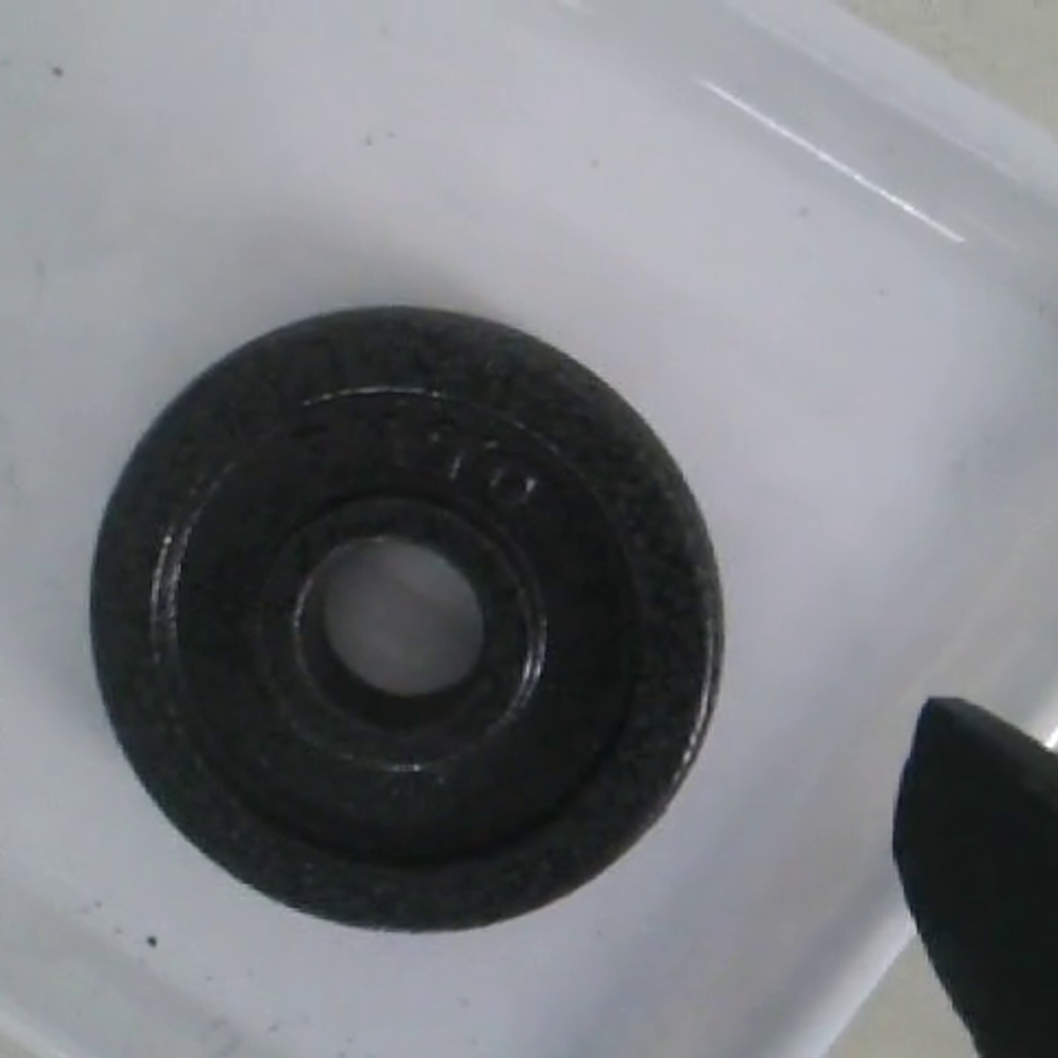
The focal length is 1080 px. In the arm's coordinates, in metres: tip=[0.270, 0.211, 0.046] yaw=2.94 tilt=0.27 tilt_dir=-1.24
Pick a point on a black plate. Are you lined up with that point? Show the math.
Black plate: at (402, 620)
Spot straight below the gripper: (488, 669)
Offset right in the image ≈ -0.014 m
Offset up in the image ≈ 0.004 m
Image right, in the arm's axes = (cos(yaw), sin(yaw)) = (cos(2.94), sin(2.94)) = (-0.980, 0.200)
Image up, in the arm's axes = (-sin(yaw), cos(yaw)) = (-0.200, -0.980)
Move = offset right × image right + offset up × image up = -0.014 × (-0.980, 0.200) + 0.004 × (-0.200, -0.980) = (0.013, -0.007) m
Goal = tip + move = (0.270, 0.211) + (0.013, -0.007) = (0.283, 0.204) m
Length of the move = √(0.013² + (-0.007)²) = 0.015 m
Lined up (within 0.02 m)? 0.015 < 0.02, so yes
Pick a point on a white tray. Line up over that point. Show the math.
White tray: at (25, 245)
Spot straight below the gripper: (488, 669)
Offset right in the image ≈ -0.077 m
Offset up in the image ≈ 0.061 m
Image right, in the arm's axes = (cos(yaw), sin(yaw)) = (cos(2.94), sin(2.94)) = (-0.980, 0.200)
Image up, in the arm's axes = (-sin(yaw), cos(yaw)) = (-0.200, -0.980)
Move = offset right × image right + offset up × image up = -0.077 × (-0.980, 0.200) + 0.061 × (-0.200, -0.980) = (0.063, -0.075) m
Goal = tip + move = (0.270, 0.211) + (0.063, -0.075) = (0.333, 0.136) m
Length of the move = √(0.063² + (-0.075)²) = 0.098 m
Already lined up (within 0.02 m)? 0.098 ≥ 0.02, so no
